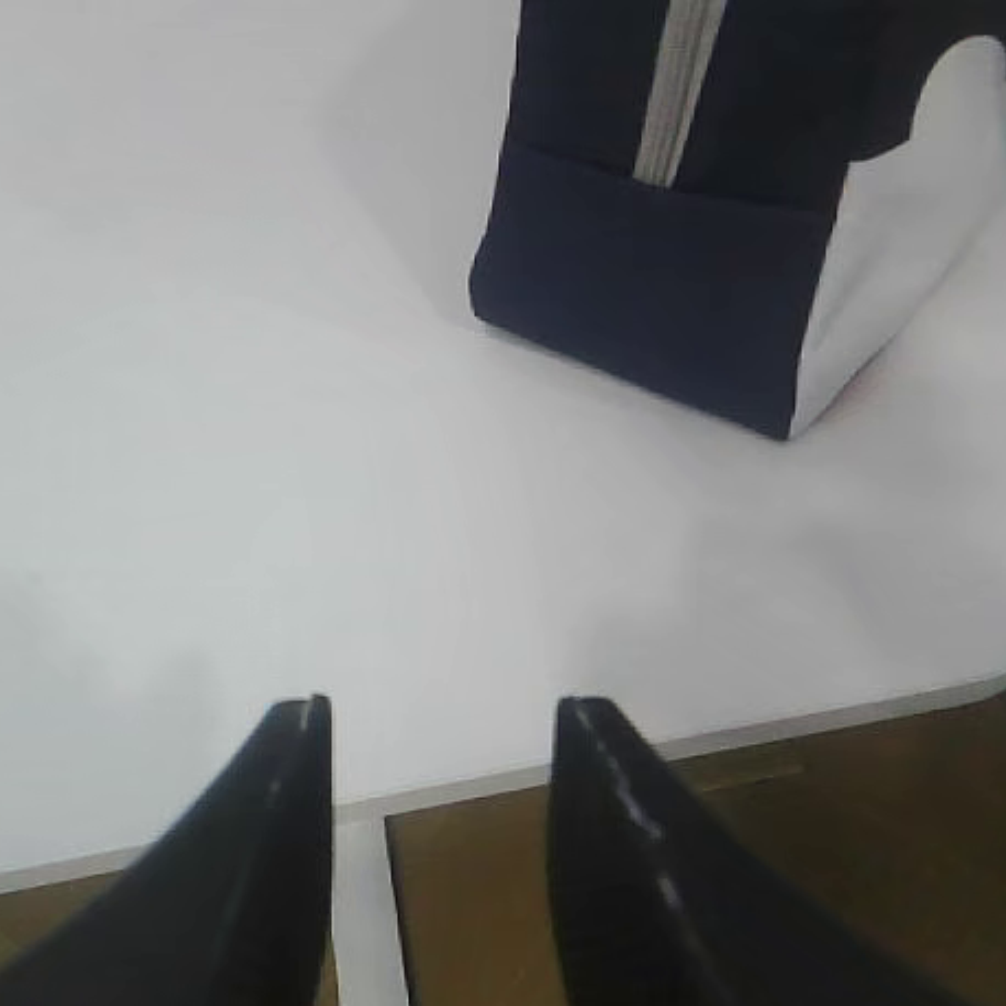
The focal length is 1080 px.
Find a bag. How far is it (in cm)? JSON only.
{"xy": [741, 185], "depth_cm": 32.4}
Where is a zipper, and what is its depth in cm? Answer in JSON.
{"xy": [664, 163], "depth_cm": 32.9}
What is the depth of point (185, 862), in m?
0.08
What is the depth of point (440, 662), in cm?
35.4
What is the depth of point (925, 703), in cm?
33.9
